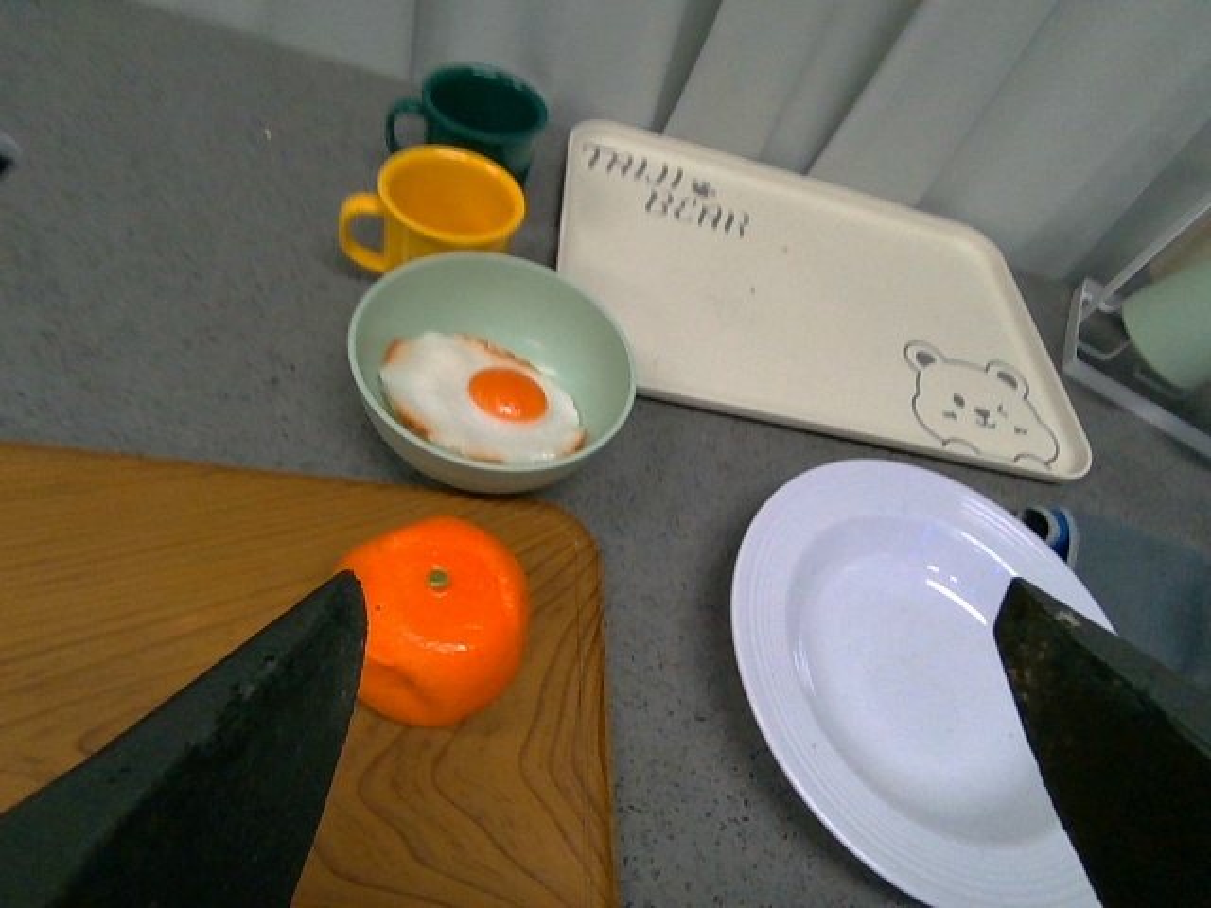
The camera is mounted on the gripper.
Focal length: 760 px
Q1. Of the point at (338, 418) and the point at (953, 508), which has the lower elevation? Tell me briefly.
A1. The point at (338, 418) is lower.

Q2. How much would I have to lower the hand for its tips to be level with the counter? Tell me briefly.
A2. The tips are 21.8 centimetres up.

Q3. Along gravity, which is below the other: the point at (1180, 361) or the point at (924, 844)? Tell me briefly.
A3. The point at (924, 844) is lower.

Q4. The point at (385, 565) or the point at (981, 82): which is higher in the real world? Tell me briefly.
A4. The point at (981, 82) is higher.

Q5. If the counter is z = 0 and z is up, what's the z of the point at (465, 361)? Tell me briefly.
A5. Its height is 2.6 centimetres.

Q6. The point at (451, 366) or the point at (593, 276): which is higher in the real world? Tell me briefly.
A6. The point at (451, 366) is higher.

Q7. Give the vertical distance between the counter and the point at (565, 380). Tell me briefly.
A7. Its height is 2.1 centimetres.

